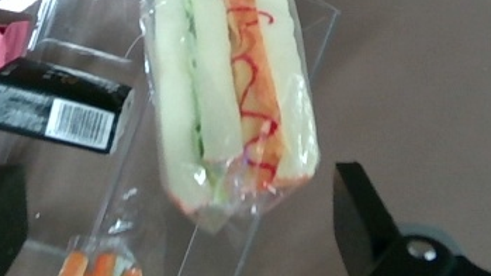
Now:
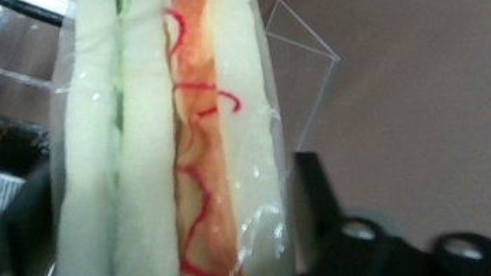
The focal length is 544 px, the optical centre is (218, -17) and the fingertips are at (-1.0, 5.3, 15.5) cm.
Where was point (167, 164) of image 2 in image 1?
[227, 53]
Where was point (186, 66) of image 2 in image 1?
out of view
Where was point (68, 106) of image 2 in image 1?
[156, 22]
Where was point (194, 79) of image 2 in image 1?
[241, 5]
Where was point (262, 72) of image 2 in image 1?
[287, 1]
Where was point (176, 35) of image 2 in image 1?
out of view
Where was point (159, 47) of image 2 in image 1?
out of view
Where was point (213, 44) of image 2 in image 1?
out of view
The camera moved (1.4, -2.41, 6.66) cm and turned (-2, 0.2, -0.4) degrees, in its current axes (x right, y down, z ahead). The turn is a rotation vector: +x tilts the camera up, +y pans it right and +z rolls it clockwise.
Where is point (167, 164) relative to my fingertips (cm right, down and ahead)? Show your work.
Same point in image 1: (227, 53)
Lens distortion: small
Without the rotation = (227, 53) rotated by (2, -0.2, 0.4) degrees = (225, 34)
Parallax in y = 34 - 164 = -130 px
Pixels from centre = 34 - (-17) = 51 px
Depth = (focal length * move down - pixels from centre * move ahead) / parallax = (544 * (-2.41) - 51 * 6.66) / (-130) = (-1311.04 - 339.66) / (-130) = -1650.7 / (-130) = 12.7 cm
Right of the camera = (x - centre x) * depth / focal length = (167 - 218) * 12.7 / 544 = -1.2 cm
Down from the camera = (y - centre y) * depth / focal length = (164 - (-17)) * 12.7 / 544 = 4.2 cm
From the fingertips = (right, down, depth) - fingertips = (-1.2, 4.2, 12.7) - (-1.0, 5.3, 15.5) = (-0.2, -1.1, -2.8) cm
Between the fingers? maybe
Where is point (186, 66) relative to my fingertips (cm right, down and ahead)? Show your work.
Same point in image 1: out of view, so can't triangulate
Depth: about 14.2 cm
Right of the camera = (x - centre x) * depth / focal length = (186 - 218) * 14.2 / 544 = -0.8 cm
Down from the camera = (y - centre y) * depth / focal length = (66 - (-17)) * 14.2 / 544 = 2.2 cm
From the fingertips = (right, down, depth) - fingertips = (-0.8, 2.2, 14.2) - (-1.0, 5.3, 15.5) = (0.2, -3.1, -1.3) cm
Between the fingers? no
